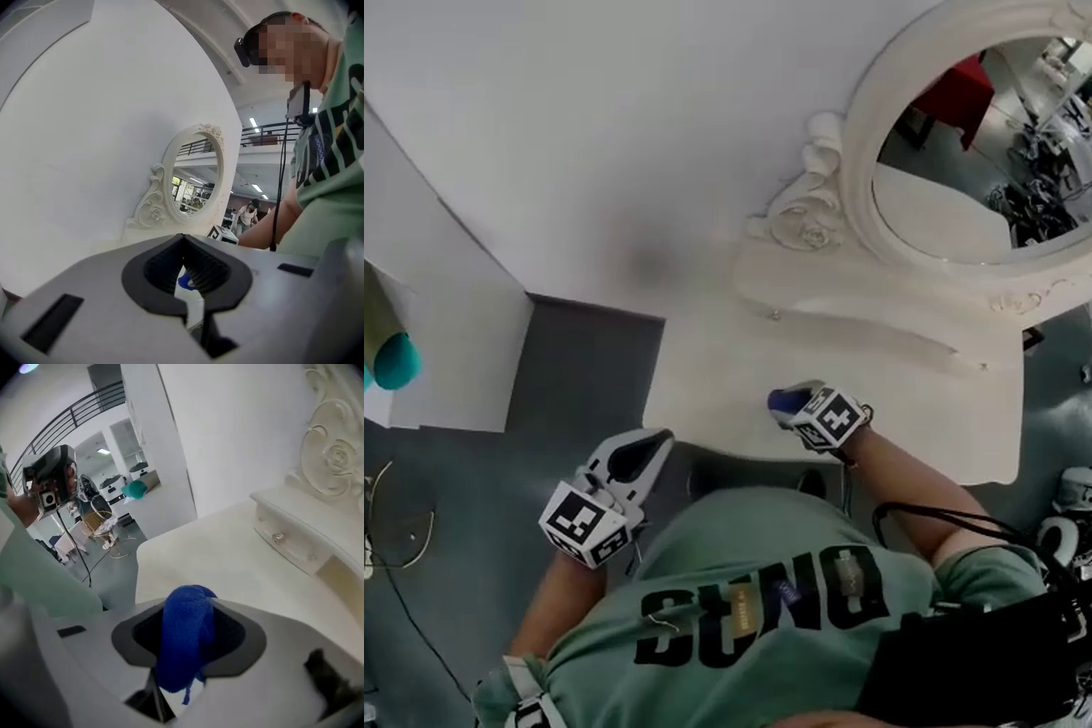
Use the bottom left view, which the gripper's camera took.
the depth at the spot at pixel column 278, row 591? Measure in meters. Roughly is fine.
Approximately 0.13 m.

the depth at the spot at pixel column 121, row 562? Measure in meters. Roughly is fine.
Approximately 1.49 m.

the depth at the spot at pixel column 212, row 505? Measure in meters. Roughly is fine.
Approximately 0.70 m.

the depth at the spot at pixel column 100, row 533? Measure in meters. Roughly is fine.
Approximately 1.31 m.

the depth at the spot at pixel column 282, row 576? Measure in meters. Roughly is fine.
Approximately 0.14 m.

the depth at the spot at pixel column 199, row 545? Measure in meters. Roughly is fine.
Approximately 0.25 m.

